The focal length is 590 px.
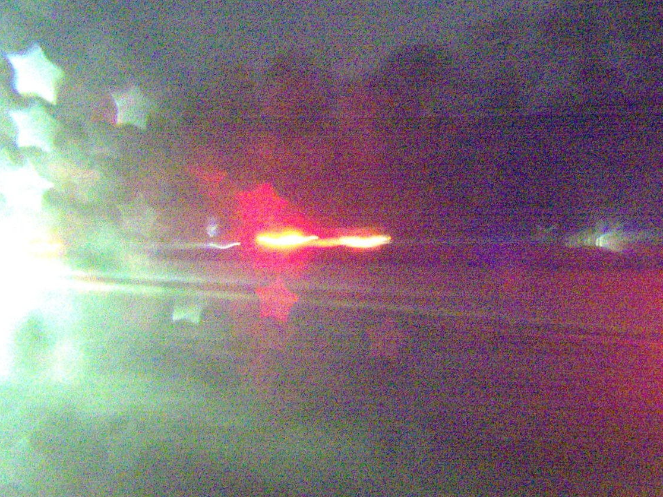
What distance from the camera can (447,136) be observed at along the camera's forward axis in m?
59.8

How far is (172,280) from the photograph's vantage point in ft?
57.1

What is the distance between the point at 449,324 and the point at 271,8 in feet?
34.7

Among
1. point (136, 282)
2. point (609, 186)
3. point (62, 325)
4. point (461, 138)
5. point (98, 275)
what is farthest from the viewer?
point (461, 138)

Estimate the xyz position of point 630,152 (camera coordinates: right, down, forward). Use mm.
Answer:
(18508, -5819, 37567)

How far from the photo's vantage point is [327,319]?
1155cm

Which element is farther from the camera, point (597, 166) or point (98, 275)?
point (597, 166)

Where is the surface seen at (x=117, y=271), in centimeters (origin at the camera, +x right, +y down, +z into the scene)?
(-709, 73, 1940)

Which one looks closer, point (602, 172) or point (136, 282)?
point (136, 282)

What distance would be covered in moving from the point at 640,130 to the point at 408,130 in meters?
21.3

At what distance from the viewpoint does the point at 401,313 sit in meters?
12.0

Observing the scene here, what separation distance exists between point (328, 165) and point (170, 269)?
1658 inches

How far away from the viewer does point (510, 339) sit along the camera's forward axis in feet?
31.4

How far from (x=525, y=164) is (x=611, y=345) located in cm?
3836

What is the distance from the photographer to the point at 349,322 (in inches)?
425

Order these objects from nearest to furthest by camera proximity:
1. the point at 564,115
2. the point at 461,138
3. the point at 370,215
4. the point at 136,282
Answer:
the point at 136,282
the point at 370,215
the point at 564,115
the point at 461,138

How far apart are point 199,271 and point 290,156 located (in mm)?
58197

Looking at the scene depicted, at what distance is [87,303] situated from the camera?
15.2 meters

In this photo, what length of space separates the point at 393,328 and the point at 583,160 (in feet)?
120

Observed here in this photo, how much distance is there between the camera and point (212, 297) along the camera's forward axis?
15928 mm

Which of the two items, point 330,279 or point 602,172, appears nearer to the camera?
point 330,279

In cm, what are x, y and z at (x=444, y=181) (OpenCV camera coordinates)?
(905, -526, 4808)

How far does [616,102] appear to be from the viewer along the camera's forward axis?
49.8 metres
